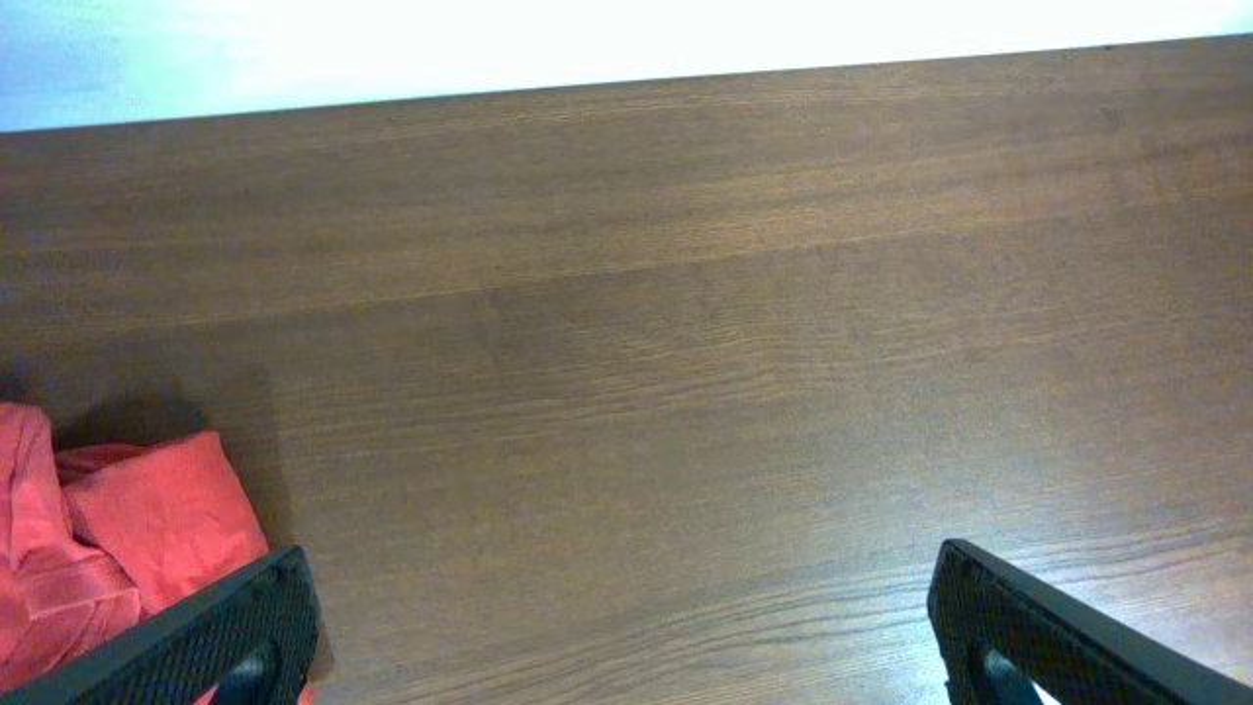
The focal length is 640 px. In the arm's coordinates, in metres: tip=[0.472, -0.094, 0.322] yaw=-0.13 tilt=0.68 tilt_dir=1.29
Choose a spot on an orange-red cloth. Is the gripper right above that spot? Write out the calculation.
Orange-red cloth: at (128, 529)
Going straight down, the gripper lands at: (564, 514)
Error right in the image ≈ -0.238 m
Error up in the image ≈ -0.009 m
Image right, in the arm's axes = (cos(yaw), sin(yaw)) = (cos(-0.13), sin(-0.13)) = (0.992, -0.130)
Image up, in the arm's axes = (-sin(yaw), cos(yaw)) = (0.130, 0.992)
Move = error right * image right + error up * image up = -0.238 * (0.992, -0.130) + (-0.009) * (0.130, 0.992) = (-0.237, 0.022) m
Goal = tip + move = (0.472, -0.094) + (-0.237, 0.022) = (0.235, -0.072) m
Length of the move = sqrt((-0.237)^2 + 0.022^2) = 0.238 m
Lined up (within 0.02 m)? 0.238 >= 0.02, so no
